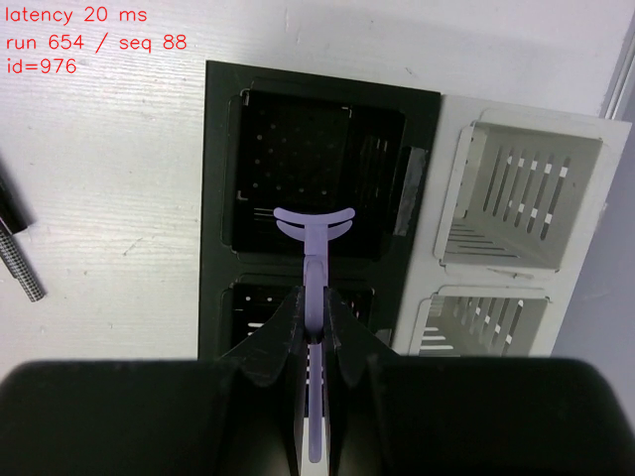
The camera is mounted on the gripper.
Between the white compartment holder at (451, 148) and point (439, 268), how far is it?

The distance is about 6.3 centimetres.

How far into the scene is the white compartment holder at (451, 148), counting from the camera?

Somewhere near 18.9 centimetres.

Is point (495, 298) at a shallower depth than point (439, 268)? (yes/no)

no

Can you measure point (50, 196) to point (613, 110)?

Approximately 47.6 centimetres.

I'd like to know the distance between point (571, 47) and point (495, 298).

That's roughly 21.4 centimetres.

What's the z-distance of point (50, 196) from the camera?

It's roughly 28.9 centimetres from the lens.

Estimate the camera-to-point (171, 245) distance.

Roughly 31.5 centimetres from the viewpoint.

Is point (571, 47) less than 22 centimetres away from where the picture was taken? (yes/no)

no

